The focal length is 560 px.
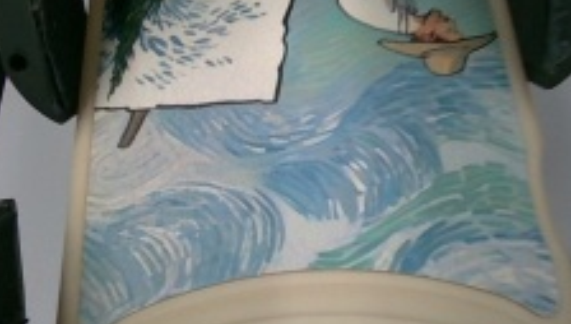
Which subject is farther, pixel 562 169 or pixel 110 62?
pixel 562 169

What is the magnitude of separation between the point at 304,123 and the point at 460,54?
29mm

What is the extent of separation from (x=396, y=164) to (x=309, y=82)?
0.067ft

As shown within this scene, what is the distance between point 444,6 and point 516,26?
1.3 centimetres

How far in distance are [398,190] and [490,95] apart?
0.023 metres

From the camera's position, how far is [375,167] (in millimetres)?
90

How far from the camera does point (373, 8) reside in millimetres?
102

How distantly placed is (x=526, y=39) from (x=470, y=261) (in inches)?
1.59

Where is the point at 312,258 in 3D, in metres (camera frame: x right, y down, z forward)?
(0.004, 0.015, 0.085)

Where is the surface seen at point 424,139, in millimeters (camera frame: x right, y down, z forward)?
(22, -4, 92)

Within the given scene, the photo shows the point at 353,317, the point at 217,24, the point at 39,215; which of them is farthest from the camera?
the point at 39,215

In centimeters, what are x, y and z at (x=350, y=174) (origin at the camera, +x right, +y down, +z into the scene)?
(1.0, 0.2, 9.0)

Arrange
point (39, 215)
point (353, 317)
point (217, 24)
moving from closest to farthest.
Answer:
point (353, 317) < point (217, 24) < point (39, 215)

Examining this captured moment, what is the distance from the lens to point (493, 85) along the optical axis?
96mm

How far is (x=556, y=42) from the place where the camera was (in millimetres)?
91

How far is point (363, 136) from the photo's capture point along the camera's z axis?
92mm

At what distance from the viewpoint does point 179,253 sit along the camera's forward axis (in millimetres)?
85

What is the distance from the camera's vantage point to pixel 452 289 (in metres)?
0.083

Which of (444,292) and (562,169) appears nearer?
(444,292)

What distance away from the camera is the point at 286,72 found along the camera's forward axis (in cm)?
9.8

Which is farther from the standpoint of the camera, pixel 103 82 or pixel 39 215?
pixel 39 215

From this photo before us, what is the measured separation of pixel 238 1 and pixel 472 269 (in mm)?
62

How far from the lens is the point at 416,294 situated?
8.3 cm
